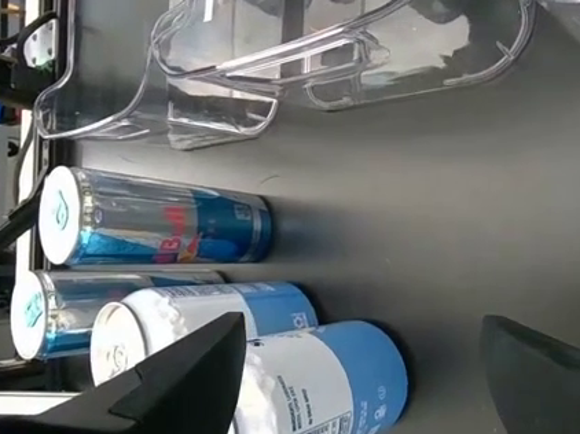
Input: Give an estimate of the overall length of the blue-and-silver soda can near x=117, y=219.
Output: Approximately 5.5 inches.
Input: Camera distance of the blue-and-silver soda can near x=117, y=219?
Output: Approximately 9.3 inches.
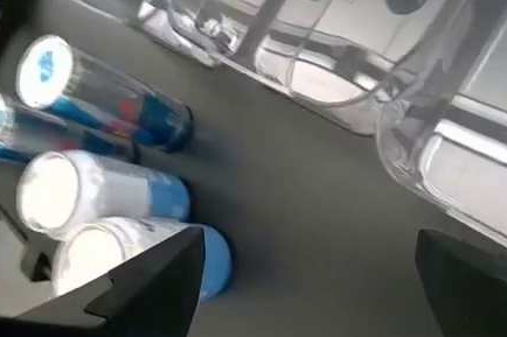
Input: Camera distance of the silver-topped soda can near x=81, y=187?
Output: Approximately 10.0 inches.
